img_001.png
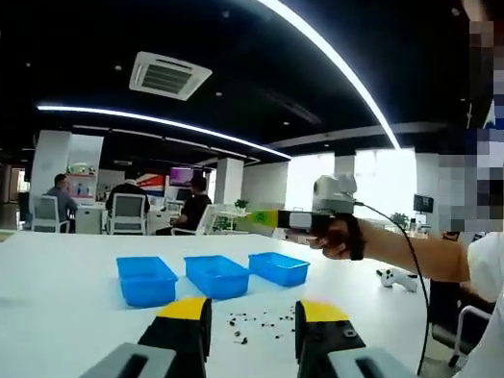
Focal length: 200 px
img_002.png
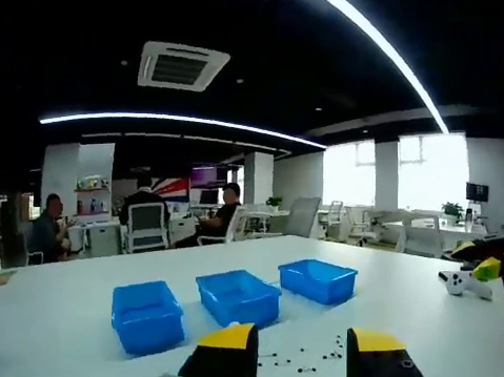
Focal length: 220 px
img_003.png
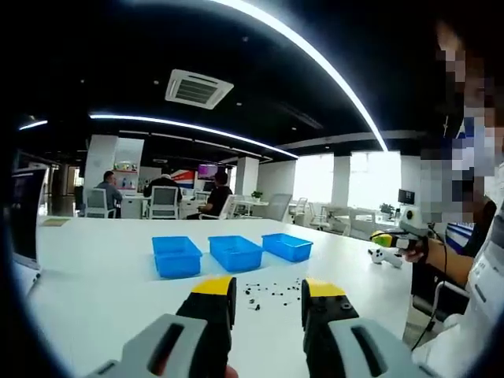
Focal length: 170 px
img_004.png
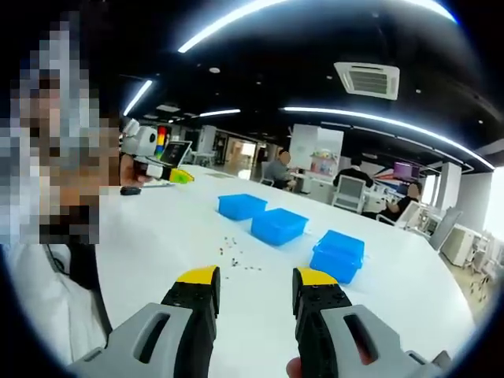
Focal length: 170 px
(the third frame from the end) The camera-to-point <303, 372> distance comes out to 20 centimetres.
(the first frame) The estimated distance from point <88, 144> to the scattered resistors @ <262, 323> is 416 centimetres.
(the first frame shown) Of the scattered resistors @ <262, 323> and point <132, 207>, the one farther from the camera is point <132, 207>.
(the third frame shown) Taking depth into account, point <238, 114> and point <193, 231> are 291 centimetres apart.
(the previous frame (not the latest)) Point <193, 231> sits 79 centimetres from the camera.
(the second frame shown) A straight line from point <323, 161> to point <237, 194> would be 343 centimetres long.
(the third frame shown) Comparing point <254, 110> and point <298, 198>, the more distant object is point <298, 198>.
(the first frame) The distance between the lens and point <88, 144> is 286 centimetres.
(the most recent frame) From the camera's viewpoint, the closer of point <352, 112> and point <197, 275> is point <197, 275>.
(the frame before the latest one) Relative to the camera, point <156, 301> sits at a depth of 22 centimetres.
